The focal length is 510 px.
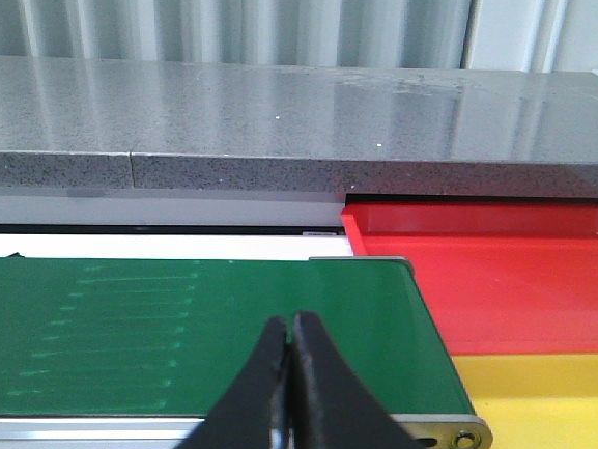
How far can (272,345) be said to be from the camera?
0.10 meters

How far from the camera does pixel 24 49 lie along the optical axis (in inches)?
41.28

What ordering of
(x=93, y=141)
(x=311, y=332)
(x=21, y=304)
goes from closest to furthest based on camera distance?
(x=311, y=332), (x=21, y=304), (x=93, y=141)

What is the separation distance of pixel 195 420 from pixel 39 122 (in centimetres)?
47.9

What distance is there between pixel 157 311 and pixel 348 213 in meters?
0.28

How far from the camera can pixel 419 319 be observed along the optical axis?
0.32 metres

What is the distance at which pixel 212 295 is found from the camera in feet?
1.11

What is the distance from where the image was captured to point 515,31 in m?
1.01

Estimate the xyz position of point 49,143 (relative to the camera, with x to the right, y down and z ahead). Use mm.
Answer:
(-257, -83, 523)

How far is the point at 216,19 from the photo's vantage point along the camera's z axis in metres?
1.01

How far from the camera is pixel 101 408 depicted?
0.820 feet

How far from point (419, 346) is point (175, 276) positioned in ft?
0.56

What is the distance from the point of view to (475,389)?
353mm

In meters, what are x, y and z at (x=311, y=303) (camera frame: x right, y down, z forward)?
(0.008, 0.051, 0.333)

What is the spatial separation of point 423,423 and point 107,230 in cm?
42.0

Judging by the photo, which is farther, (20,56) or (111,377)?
(20,56)

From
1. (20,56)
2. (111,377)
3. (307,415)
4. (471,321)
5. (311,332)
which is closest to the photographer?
(307,415)

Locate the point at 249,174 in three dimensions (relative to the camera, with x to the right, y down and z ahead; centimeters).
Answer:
(-5.1, -5.1, 51.8)

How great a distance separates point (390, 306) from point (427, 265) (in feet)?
0.62

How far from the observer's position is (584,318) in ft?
1.44

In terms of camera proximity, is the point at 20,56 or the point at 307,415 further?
the point at 20,56

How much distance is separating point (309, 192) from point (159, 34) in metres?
0.67

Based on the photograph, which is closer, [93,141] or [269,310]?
[269,310]
